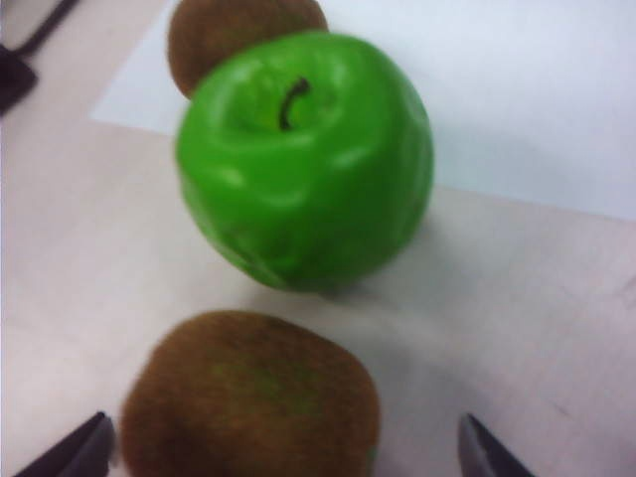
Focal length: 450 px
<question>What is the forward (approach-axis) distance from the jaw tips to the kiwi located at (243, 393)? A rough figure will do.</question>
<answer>1 cm</answer>
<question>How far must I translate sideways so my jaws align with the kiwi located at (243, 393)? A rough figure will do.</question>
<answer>1 cm to the left</answer>
